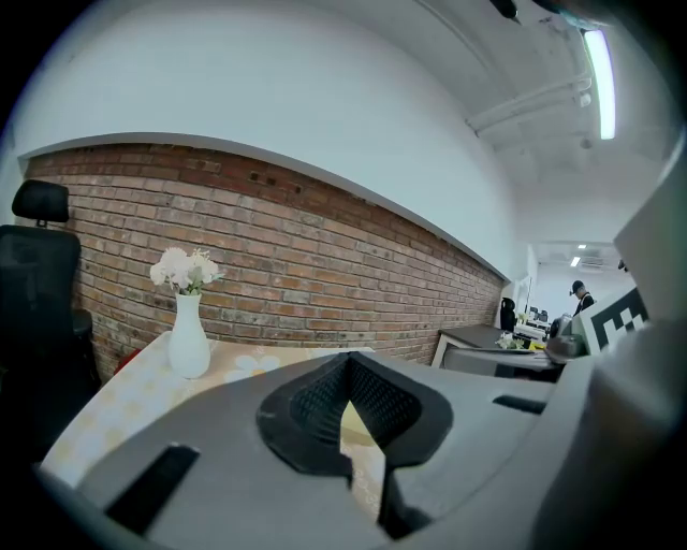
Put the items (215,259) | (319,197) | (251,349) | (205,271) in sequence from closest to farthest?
1. (205,271)
2. (251,349)
3. (215,259)
4. (319,197)

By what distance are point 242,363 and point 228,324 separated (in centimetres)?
28.3

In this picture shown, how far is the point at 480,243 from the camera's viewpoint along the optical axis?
44.85 inches

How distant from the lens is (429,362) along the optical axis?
47.37 inches

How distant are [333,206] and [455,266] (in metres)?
1.132

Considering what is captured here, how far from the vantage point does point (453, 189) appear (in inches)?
36.13

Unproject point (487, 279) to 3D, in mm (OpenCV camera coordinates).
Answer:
(1749, 86, 1590)

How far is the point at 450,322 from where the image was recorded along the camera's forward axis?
1.259 meters

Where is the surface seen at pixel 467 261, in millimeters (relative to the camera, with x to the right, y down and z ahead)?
(1155, -104, 1301)

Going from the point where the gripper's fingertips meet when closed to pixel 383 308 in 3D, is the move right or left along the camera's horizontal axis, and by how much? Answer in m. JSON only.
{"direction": "right", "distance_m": 0.224}

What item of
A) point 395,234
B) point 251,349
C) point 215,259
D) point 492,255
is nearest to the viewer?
point 251,349

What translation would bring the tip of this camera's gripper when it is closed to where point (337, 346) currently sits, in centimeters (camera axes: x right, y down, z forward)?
(-3.9, 33.4, 69.8)

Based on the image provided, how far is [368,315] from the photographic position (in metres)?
0.872

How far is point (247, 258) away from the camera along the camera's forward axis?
605mm

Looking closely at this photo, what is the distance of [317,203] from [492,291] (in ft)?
7.829

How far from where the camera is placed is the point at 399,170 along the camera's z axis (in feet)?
2.336

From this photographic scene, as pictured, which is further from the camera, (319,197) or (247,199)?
(319,197)

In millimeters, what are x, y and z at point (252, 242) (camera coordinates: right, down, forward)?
(-371, -125, 608)

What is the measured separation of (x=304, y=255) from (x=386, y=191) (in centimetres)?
47.7

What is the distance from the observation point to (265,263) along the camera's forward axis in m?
0.637

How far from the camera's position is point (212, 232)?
535 millimetres

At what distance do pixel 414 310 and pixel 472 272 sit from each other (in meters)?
0.915

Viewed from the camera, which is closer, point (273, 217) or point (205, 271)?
point (205, 271)

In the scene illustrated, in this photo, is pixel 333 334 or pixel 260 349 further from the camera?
pixel 333 334

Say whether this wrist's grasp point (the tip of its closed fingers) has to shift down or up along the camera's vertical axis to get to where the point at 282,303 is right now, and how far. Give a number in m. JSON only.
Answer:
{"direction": "down", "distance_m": 0.081}

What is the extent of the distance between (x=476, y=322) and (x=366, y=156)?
2040 mm

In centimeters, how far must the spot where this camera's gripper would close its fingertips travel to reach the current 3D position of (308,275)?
63.1
